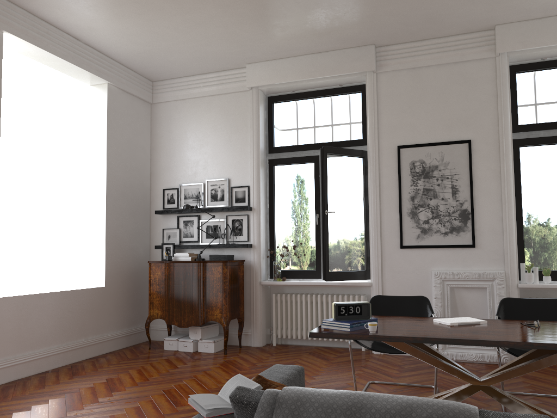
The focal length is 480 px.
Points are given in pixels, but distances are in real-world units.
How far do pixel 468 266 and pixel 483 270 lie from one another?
0.57 ft

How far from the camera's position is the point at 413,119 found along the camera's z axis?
6.19 m

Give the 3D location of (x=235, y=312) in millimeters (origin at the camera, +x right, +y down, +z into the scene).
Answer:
(-573, 1249, 6469)

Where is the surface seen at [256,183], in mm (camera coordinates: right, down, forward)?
(-313, -517, 6852)

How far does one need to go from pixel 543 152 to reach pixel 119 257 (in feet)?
18.7

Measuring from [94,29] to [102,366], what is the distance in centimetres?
400

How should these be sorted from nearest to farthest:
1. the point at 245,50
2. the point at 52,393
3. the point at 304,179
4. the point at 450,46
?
the point at 52,393
the point at 450,46
the point at 245,50
the point at 304,179

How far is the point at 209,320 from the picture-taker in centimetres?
629

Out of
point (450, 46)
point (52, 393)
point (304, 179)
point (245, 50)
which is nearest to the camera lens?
point (52, 393)

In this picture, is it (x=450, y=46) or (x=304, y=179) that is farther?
(x=304, y=179)

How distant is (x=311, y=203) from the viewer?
6.87 m

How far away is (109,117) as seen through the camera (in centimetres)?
662

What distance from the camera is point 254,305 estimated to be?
6.75 metres

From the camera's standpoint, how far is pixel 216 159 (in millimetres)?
7117

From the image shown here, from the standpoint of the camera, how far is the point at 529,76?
6.02 metres

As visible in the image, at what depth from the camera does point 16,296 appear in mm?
5121

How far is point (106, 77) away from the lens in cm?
655

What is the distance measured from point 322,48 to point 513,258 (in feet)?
11.7

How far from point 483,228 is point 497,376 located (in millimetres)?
2869

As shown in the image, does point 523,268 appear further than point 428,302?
Yes

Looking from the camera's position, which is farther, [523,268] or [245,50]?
[245,50]

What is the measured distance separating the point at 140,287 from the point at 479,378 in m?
5.09

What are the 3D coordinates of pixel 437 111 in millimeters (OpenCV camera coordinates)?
(2004, -1367, 6094)
